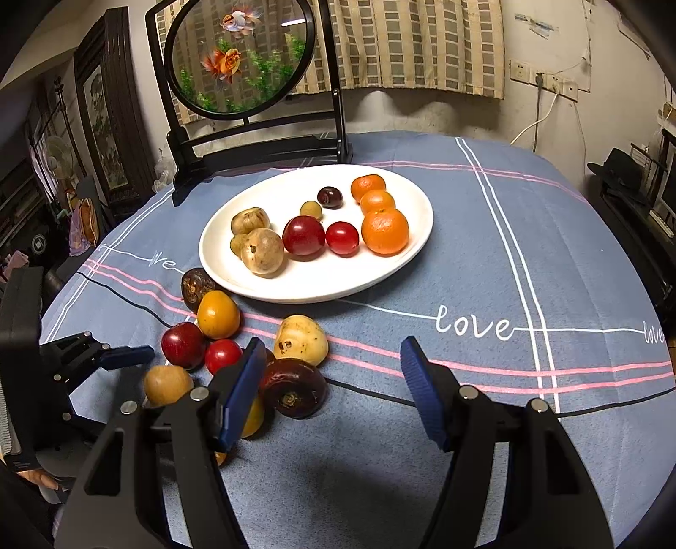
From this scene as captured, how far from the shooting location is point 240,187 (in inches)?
16.37

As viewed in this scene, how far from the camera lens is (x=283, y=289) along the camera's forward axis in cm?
22.9

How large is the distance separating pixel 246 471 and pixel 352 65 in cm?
105.5

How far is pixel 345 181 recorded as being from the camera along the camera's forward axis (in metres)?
0.34

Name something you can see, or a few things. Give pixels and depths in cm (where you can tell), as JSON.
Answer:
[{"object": "black stand", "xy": [241, 59]}, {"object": "white plate", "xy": [380, 275], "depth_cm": 18.7}, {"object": "dark brown fruit", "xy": [296, 393], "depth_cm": 14.0}, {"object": "tan round fruit", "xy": [167, 384], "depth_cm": 14.3}]

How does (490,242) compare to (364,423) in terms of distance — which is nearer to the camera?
(364,423)

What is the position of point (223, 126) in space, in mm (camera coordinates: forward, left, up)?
(1043, 551, 738)

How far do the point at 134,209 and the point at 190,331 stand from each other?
5.363 ft

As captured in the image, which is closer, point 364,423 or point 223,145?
point 364,423

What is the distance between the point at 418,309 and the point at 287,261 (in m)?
0.13

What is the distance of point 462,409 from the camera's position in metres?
0.07

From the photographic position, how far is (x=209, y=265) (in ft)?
0.74

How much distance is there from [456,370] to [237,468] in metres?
0.16

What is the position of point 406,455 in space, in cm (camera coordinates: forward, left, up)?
(12.4, -4.3, -10.8)

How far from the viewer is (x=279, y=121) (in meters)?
0.38

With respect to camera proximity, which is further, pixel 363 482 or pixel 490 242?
pixel 490 242

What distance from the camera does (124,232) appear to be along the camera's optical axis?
37.5 centimetres

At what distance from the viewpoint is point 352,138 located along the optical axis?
1.725ft
